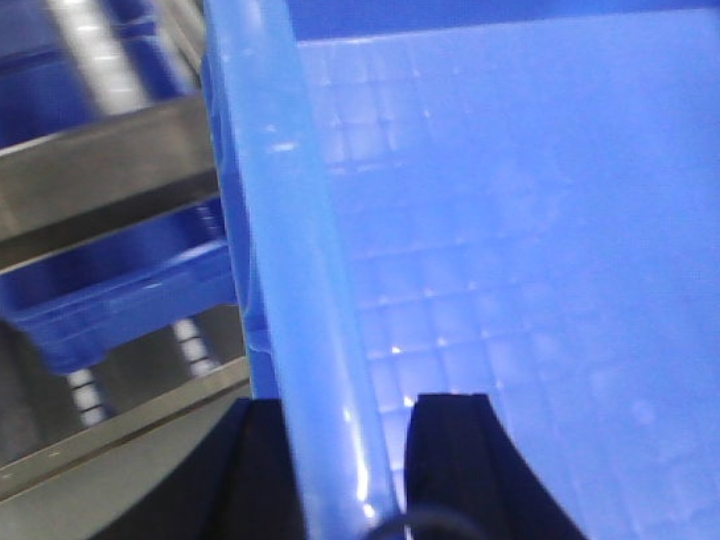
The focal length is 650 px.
Need depth of the spot at x=333, y=388 from the camera.
Answer:
Maybe 104 millimeters.
Need depth of the spot at x=526, y=189 from the camera.
Answer:
Maybe 312 millimeters.
Need depth of the spot at x=370, y=452 from the camera.
Answer:
Maybe 98 millimeters.
Need depth of the spot at x=650, y=214 from the camera.
Answer:
Maybe 322 millimeters.
Need depth of the spot at x=566, y=503 from the camera.
Answer:
Maybe 265 millimeters.
Need depth of the spot at x=242, y=404 from the camera.
Answer:
Maybe 109 millimeters.
What's the camera depth reading for the spot at x=579, y=363?
Answer:
The depth is 285 millimeters.
